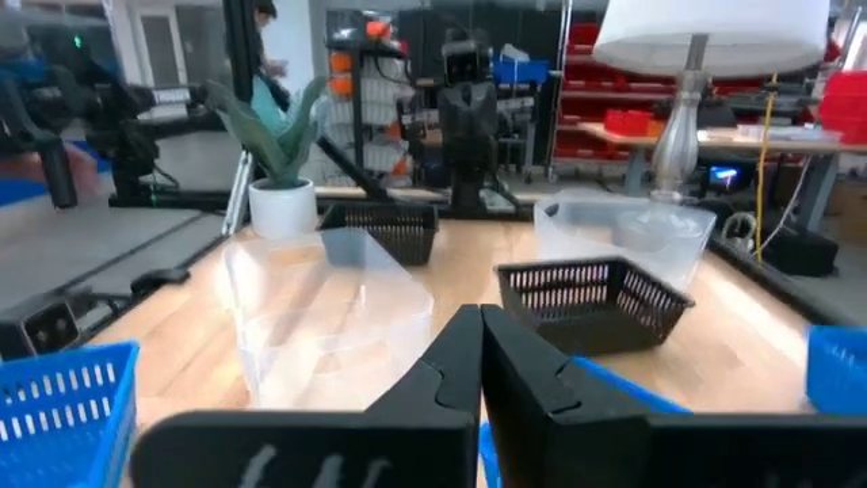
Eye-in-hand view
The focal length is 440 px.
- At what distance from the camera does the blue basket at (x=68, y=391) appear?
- 296 millimetres, roughly.
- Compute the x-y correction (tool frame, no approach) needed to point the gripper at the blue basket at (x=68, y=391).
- You'd go 261 millimetres to the left and 141 millimetres down.
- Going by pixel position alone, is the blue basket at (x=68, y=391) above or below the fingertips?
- The blue basket at (x=68, y=391) appears below the fingertips in the photo.
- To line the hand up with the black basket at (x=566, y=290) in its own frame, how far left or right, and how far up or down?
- The alignment correction needed for the black basket at (x=566, y=290) in the gripper frame is 131 millimetres to the right and 155 millimetres down.
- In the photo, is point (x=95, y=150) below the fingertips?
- No.
